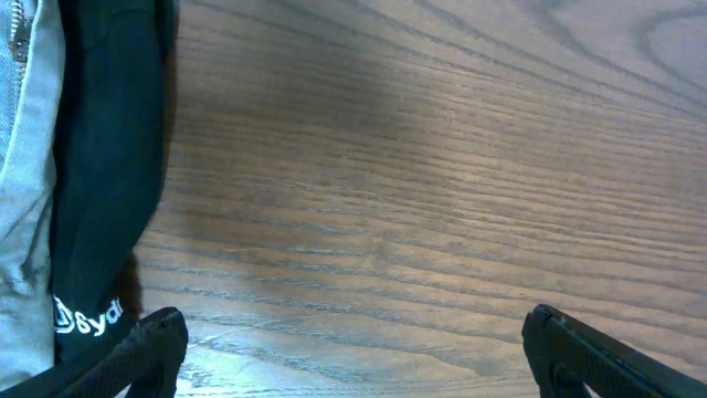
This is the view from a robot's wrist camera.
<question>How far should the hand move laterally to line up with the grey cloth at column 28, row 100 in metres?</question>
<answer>Left: 0.127 meters.</answer>
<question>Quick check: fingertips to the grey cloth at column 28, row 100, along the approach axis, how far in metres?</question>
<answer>About 0.069 meters.</answer>
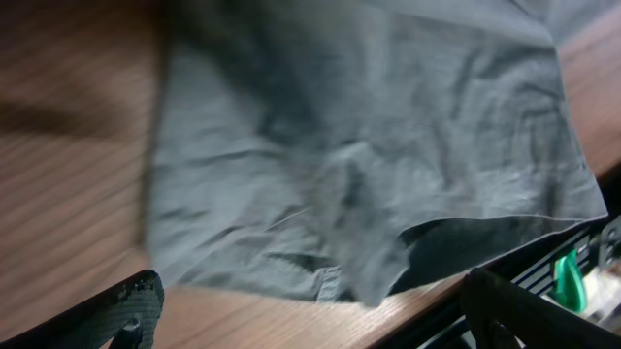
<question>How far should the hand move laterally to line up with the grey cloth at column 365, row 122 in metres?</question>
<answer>Right: 0.027 meters.</answer>
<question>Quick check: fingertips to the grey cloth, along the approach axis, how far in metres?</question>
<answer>About 0.088 meters.</answer>
